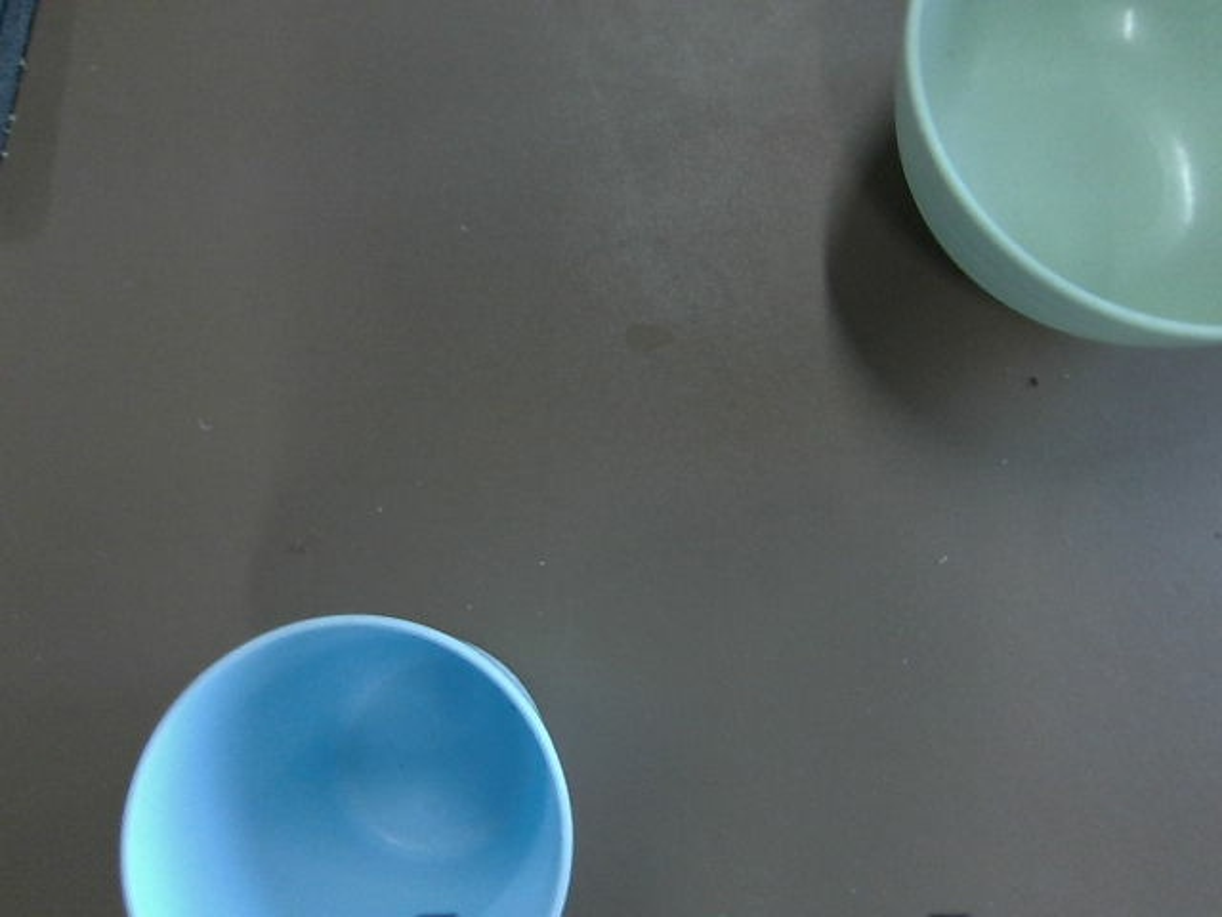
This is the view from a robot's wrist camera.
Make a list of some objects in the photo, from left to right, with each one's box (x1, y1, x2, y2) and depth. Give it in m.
- blue cup: [122, 615, 573, 917], 0.231 m
- light green bowl: [895, 0, 1222, 346], 0.254 m

